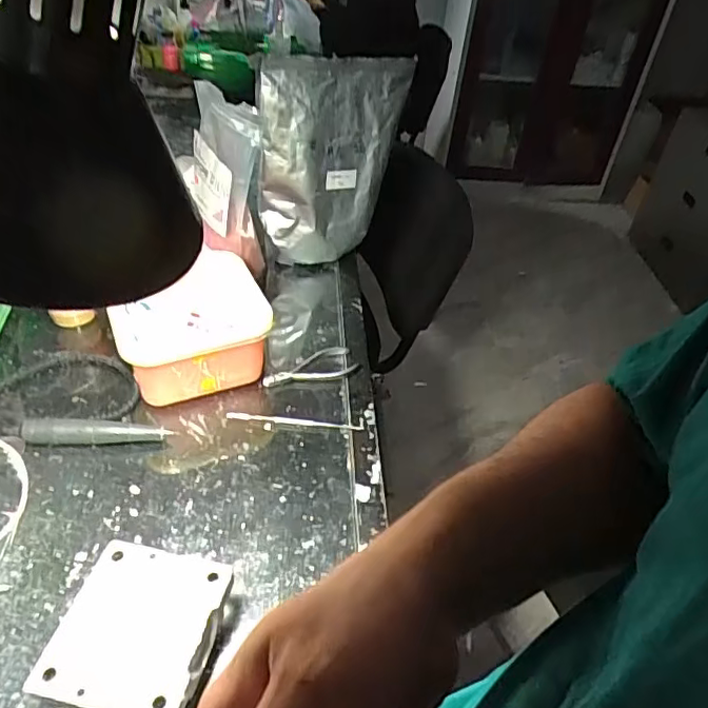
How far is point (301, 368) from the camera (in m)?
0.759
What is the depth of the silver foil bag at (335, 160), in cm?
87.2
